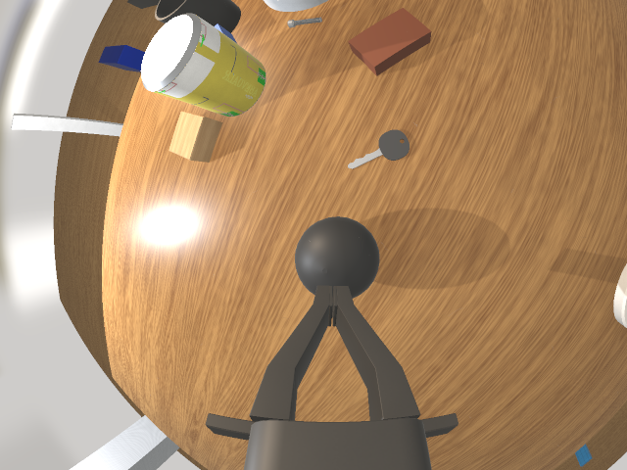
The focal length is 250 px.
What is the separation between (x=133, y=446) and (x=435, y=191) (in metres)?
1.443

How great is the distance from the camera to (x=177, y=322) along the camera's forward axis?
333 millimetres

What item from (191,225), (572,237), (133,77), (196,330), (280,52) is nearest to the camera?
(572,237)

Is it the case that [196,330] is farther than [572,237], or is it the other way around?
[196,330]

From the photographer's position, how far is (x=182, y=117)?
0.234m

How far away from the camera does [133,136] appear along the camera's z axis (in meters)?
0.316

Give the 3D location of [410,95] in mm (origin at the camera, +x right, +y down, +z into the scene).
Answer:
(86, -123, 188)

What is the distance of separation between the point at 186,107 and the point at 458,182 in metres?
0.321

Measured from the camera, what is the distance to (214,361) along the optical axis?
12.57 inches

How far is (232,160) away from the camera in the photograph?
256 millimetres

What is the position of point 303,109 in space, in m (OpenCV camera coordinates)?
(-0.010, -0.121, 0.222)

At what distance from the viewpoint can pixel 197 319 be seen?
31.4 cm

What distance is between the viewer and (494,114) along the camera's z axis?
0.165 m

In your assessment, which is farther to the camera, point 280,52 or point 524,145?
point 280,52

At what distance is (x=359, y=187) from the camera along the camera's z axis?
0.712ft

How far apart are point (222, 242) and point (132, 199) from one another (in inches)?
8.09

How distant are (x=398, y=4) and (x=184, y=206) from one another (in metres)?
0.338
